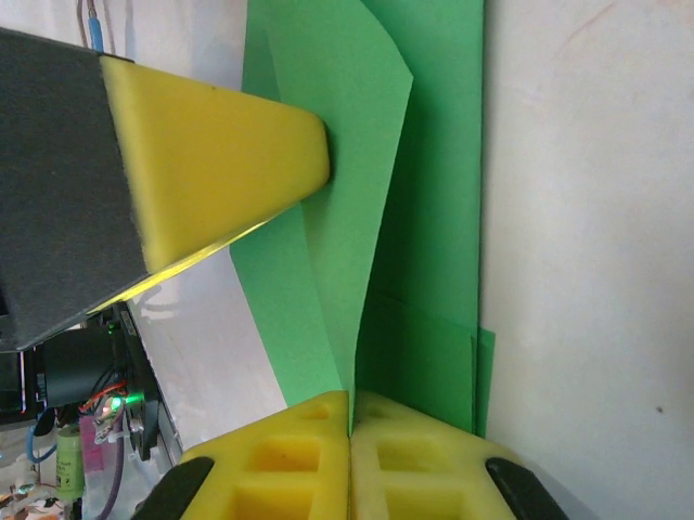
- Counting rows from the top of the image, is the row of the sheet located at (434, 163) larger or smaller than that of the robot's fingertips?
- smaller
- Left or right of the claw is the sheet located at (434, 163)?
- right
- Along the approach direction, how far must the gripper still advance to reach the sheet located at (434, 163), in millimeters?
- 11 mm
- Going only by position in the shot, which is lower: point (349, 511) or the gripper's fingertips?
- point (349, 511)
